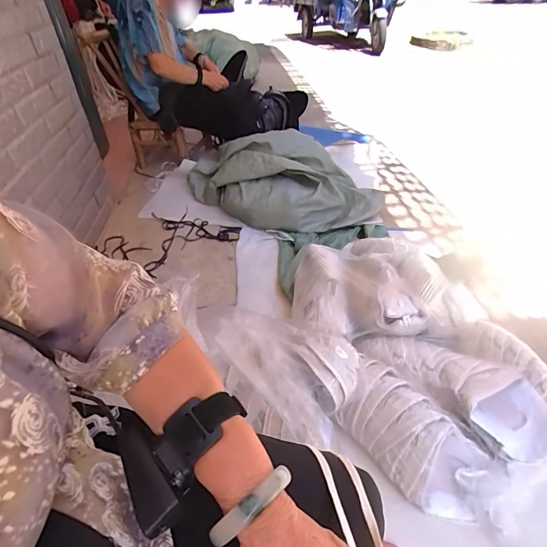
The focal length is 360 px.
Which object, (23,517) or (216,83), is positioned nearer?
(23,517)

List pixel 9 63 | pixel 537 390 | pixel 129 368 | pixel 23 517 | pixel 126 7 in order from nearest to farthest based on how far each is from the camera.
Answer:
pixel 23 517 → pixel 129 368 → pixel 537 390 → pixel 9 63 → pixel 126 7

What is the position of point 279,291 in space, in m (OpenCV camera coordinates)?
(0.019, 0.058, 1.193)

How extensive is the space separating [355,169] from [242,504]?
187.6 centimetres

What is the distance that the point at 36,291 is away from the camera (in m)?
0.231

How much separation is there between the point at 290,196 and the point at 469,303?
74.1cm

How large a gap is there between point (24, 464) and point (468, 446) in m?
0.766

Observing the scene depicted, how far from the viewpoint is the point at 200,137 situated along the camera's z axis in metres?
2.055

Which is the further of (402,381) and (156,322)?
(402,381)

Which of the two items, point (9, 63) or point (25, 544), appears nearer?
point (25, 544)

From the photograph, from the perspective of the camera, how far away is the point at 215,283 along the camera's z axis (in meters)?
1.282

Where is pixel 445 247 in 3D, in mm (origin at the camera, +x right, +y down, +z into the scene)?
(705, -109, 1478)

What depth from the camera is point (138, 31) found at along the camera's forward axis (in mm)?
1499

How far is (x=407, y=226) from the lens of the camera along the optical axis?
1539 millimetres

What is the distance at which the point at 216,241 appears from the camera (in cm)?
141.4

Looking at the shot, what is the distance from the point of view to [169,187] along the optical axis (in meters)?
1.763

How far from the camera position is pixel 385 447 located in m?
0.727

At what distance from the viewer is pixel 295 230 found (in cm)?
139.1

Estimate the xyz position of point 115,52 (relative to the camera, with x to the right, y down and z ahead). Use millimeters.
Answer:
(-770, -1077, 1754)

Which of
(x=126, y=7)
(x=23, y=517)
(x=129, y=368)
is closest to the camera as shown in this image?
(x=23, y=517)

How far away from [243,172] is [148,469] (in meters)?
1.393

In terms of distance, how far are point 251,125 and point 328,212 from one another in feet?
2.043

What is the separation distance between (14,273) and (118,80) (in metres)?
1.857
